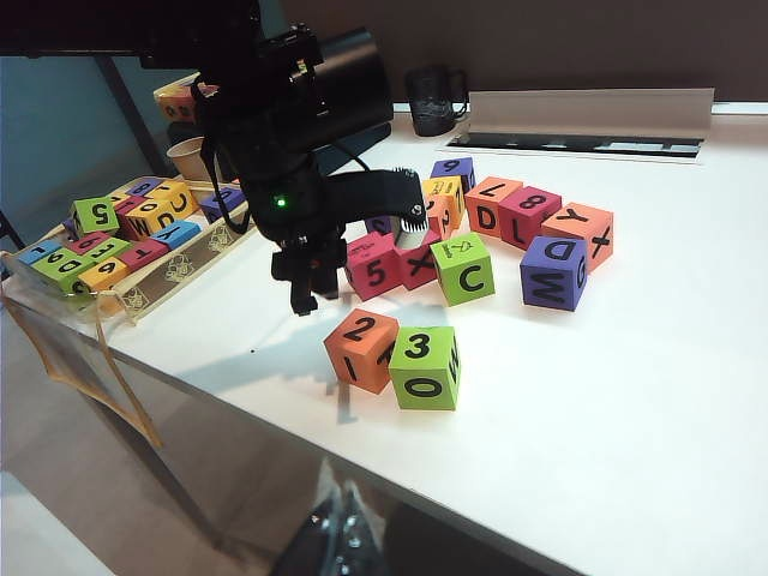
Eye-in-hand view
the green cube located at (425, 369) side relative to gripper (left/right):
right
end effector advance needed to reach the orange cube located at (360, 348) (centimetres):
31
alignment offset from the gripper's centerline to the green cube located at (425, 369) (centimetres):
3 to the right / 20 down
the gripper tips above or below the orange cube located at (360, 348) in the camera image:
below
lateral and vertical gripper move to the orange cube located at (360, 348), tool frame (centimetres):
2 to the left / 21 down
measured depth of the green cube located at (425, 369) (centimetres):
44
